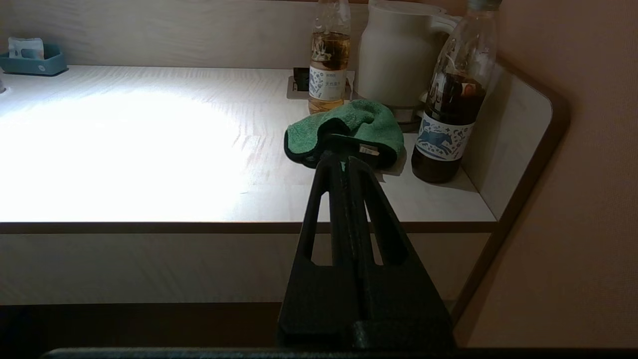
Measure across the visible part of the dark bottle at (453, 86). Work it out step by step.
Real size ≈ 6.2 cm
Endpoints: (432, 79), (484, 98)
Size in pixels = √((484 − 432)² + (98 − 79)²) = 55 px
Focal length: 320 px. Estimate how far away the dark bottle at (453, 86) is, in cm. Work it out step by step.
Depth = focal length × real size / size in pixels = 320 × 6.2 / 55 = 36.1 cm
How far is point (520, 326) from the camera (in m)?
0.393
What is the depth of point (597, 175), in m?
0.285
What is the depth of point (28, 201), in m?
0.384
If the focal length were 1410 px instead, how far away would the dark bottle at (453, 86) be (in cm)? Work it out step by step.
Depth = focal length × real size / size in pixels = 1410 × 6.2 / 55 = 158.9 cm
